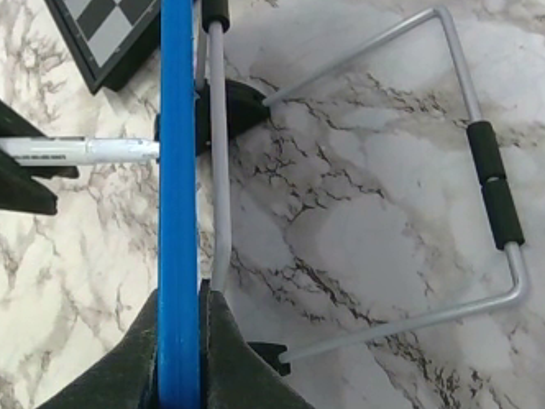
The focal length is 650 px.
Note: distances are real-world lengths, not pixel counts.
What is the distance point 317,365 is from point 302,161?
0.339 ft

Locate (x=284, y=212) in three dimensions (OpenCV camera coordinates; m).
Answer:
(0.006, 0.004, 0.328)

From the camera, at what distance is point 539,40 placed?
0.281 meters

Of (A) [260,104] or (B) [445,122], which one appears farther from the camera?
(A) [260,104]

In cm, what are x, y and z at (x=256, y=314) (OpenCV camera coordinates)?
(-0.8, 5.4, 31.5)

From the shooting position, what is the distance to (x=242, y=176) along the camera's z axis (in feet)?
1.159

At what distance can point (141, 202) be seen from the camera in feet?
1.304

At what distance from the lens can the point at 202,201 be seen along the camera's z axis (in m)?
0.366

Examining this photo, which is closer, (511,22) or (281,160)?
(511,22)

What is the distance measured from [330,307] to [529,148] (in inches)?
4.19

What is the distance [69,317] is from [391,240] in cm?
22.1

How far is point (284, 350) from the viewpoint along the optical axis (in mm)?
288

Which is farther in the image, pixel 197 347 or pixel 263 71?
pixel 263 71

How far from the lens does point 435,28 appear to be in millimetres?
313

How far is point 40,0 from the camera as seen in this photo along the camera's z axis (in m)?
0.584

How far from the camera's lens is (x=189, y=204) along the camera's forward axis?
10.4 cm

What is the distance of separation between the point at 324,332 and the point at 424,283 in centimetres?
5.0

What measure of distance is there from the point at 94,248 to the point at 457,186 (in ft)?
0.776

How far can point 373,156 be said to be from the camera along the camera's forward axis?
30.8 cm

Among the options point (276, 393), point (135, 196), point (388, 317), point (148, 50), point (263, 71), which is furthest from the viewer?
point (148, 50)

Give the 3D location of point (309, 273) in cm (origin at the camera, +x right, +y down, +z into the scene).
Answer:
(1.7, 3.3, 30.7)

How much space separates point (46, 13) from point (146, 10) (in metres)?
0.184

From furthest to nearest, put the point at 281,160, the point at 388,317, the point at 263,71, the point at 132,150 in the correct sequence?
the point at 263,71
the point at 281,160
the point at 388,317
the point at 132,150
